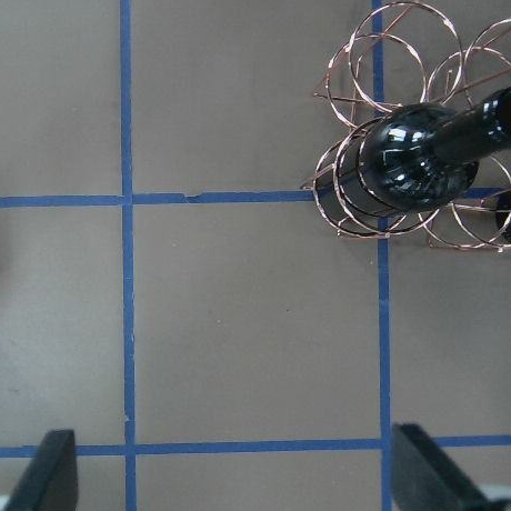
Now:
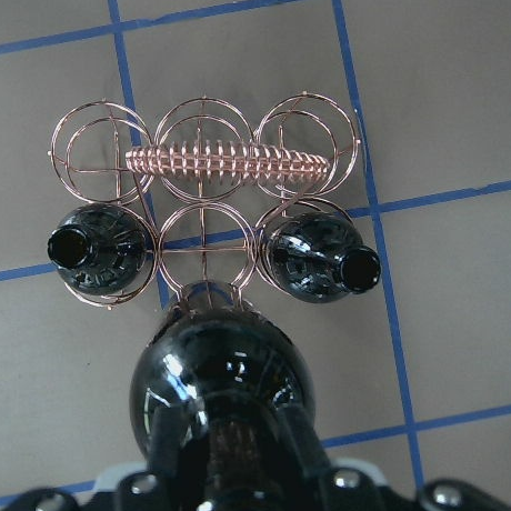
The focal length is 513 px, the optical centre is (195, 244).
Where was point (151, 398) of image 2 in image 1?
moved
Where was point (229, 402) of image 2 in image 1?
moved
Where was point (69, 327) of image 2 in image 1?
[273, 265]
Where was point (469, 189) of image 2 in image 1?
out of view
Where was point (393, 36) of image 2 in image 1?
out of view
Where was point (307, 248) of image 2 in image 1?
out of view
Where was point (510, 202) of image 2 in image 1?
out of view
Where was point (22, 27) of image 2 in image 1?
out of view
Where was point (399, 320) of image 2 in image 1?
out of view
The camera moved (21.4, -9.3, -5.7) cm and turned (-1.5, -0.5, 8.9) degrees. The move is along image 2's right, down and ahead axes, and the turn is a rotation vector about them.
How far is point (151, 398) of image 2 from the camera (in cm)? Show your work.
Match in image 1: it moved, so can't triangulate
Estimated depth ~ 18.4 cm
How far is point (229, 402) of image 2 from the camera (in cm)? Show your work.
Match in image 1: it moved, so can't triangulate
Estimated depth ~ 15.4 cm
